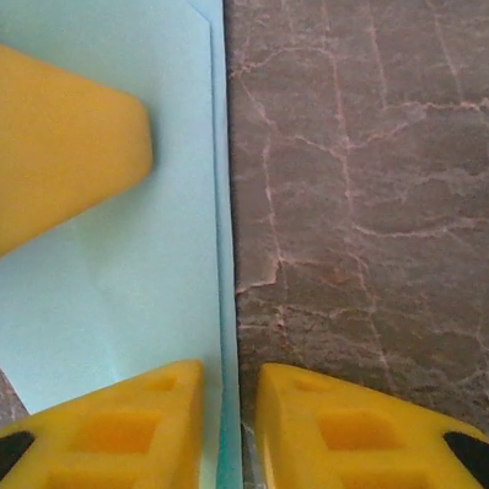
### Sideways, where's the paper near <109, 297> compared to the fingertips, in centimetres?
3 centimetres left

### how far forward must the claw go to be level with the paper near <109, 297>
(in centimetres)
roughly 2 centimetres

